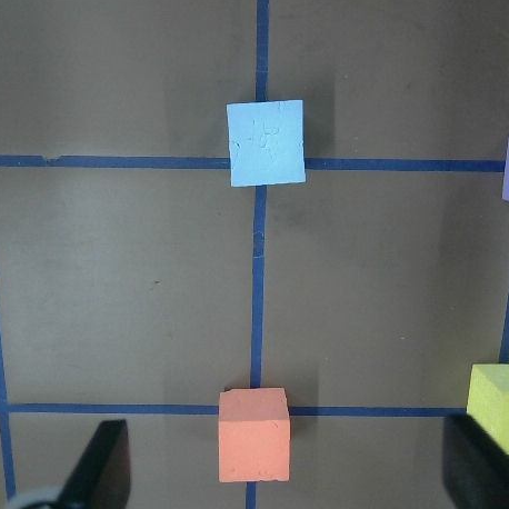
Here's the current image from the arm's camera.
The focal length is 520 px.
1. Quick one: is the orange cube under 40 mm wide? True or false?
false
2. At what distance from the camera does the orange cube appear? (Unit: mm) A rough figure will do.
438 mm
